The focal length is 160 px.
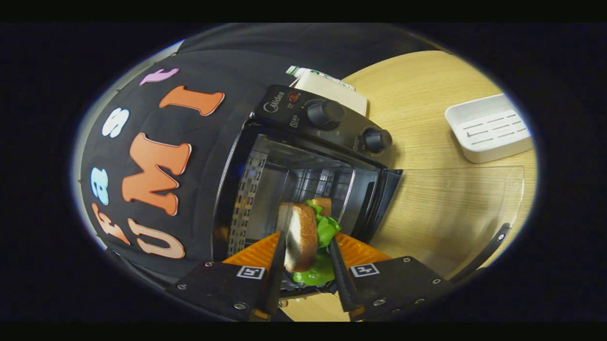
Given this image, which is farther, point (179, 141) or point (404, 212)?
point (179, 141)

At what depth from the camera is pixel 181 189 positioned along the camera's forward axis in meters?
0.516

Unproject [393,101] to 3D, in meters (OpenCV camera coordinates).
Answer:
(0.159, -0.144, 0.229)

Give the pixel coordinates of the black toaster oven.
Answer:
[300,158]

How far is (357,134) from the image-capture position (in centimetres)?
16.8

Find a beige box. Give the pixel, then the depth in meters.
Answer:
[329, 89], 0.256 meters

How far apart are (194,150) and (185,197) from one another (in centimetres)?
22.4

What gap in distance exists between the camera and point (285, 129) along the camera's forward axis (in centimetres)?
13.7

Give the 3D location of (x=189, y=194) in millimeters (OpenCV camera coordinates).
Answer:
(-471, 104, 533)

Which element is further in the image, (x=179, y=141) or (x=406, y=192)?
(x=179, y=141)

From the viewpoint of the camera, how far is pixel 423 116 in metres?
0.168

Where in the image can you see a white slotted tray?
(488, 128)

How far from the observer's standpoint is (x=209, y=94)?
0.550 metres

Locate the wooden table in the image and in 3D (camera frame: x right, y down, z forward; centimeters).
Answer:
(417,94), at (18.4, -14.6, 18.0)

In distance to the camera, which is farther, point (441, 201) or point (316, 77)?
point (316, 77)

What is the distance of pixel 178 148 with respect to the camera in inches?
19.86

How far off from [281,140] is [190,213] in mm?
648

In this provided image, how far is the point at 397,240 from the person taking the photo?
14.8 centimetres

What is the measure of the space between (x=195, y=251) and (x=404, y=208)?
2.703 feet

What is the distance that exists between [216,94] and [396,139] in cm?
72.6

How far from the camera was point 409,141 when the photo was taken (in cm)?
18.3
